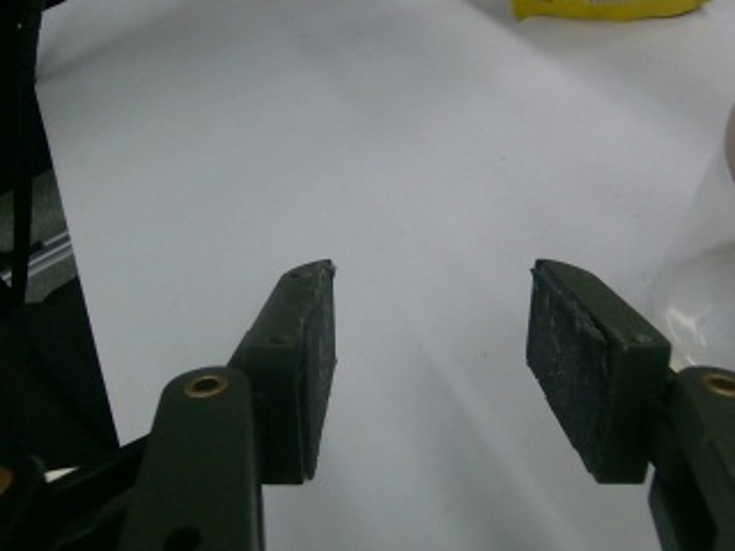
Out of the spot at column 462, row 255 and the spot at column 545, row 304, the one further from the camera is the spot at column 462, row 255.
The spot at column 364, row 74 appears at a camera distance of 26.5 cm.
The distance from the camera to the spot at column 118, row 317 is 21.4 cm.
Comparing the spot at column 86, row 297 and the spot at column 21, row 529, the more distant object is the spot at column 86, row 297.
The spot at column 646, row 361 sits 6.8 cm from the camera.
